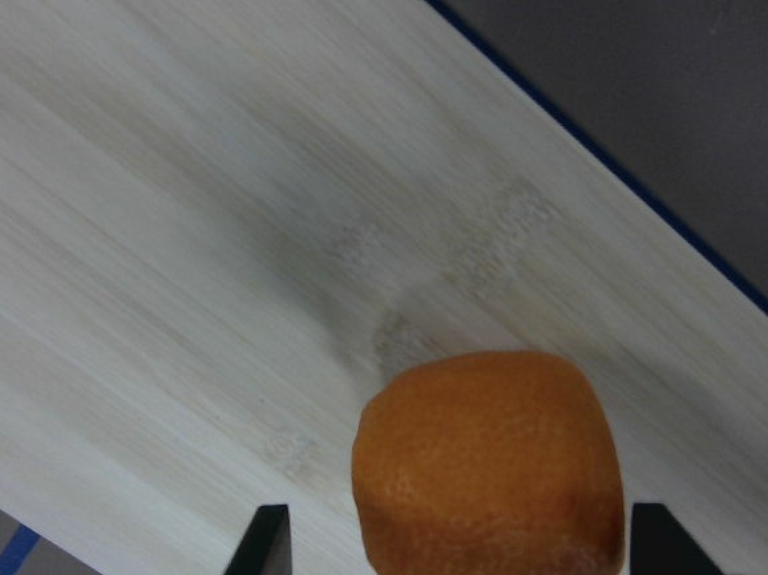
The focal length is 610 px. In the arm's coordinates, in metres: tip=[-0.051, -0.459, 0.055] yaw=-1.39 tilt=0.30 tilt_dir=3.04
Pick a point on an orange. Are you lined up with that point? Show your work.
Orange: at (486, 477)
Going straight down, the gripper lands at: (456, 524)
Error right in the picture ≈ 0.007 m
Error up in the picture ≈ 0.025 m
Picture right, in the arm's axes = (cos(yaw), sin(yaw)) = (cos(-1.39), sin(-1.39)) = (0.180, -0.984)
Picture up, in the arm's axes = (-sin(yaw), cos(yaw)) = (0.984, 0.180)
Move = error right · picture right + error up · picture up = 0.007 · (0.180, -0.984) + 0.025 · (0.984, 0.180) = (0.026, -0.002) m
Goal = tip + move = (-0.051, -0.459) + (0.026, -0.002) = (-0.025, -0.461) m
Distance to move = √(0.026² + (-0.002)²) = 0.026 m
Lined up (within 0.02 m)? 0.026 ≥ 0.02, so no
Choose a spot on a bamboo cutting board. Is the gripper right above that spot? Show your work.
Bamboo cutting board: at (267, 195)
Going straight down, the gripper lands at: (456, 524)
Error right in the picture ≈ -0.056 m
Error up in the picture ≈ 0.076 m
Picture right, in the arm's axes = (cos(yaw), sin(yaw)) = (cos(-1.39), sin(-1.39)) = (0.180, -0.984)
Picture up, in the arm's axes = (-sin(yaw), cos(yaw)) = (0.984, 0.180)
Move = error right · picture right + error up · picture up = -0.056 · (0.180, -0.984) + 0.076 · (0.984, 0.180) = (0.065, 0.069) m
Goal = tip + move = (-0.051, -0.459) + (0.065, 0.069) = (0.014, -0.390) m
Distance to move = √(0.065² + 0.069²) = 0.095 m
Lined up (within 0.02 m)? 0.095 ≥ 0.02, so no
